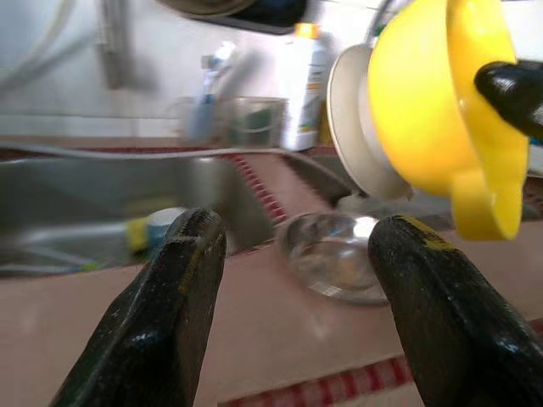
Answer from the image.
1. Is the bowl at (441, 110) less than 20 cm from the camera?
yep
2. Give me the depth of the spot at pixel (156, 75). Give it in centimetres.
About 61.9 cm.
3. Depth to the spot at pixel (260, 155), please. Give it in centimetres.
I'd say 63.0 cm.
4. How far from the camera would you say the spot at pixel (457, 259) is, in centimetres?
Roughly 7.2 cm.
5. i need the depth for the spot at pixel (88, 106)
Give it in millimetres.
Maybe 604 mm.
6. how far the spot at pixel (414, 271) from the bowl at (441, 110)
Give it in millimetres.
Somewhere around 127 mm.
